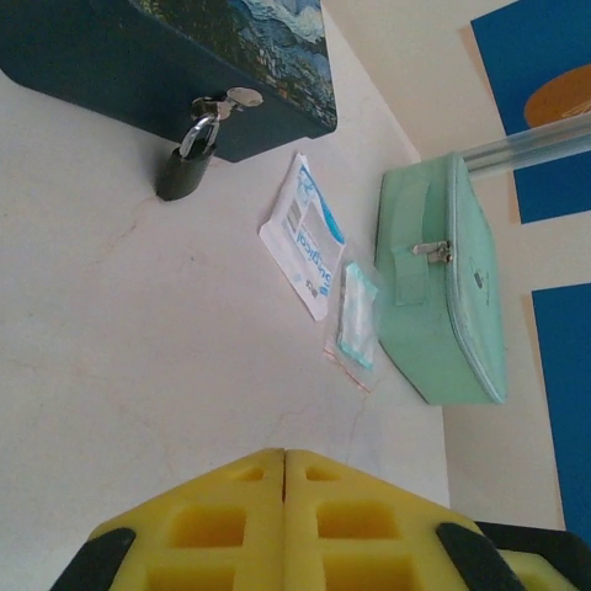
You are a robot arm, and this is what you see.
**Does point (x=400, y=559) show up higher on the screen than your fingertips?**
No.

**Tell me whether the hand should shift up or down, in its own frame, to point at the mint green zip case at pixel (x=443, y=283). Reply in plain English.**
It's down in the gripper's frame.

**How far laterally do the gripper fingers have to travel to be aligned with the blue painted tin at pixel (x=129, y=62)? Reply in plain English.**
I'd say 6.2 centimeters to the left.

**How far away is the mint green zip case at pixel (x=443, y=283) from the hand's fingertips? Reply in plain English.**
Something like 40.4 centimeters.

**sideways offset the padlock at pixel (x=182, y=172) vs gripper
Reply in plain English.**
My estimate is 5.2 centimeters to the left.

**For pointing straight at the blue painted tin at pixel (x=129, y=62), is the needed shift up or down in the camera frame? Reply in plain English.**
The gripper should go up.

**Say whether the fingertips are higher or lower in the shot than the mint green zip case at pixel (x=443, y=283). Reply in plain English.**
The fingertips are lower in the shot.

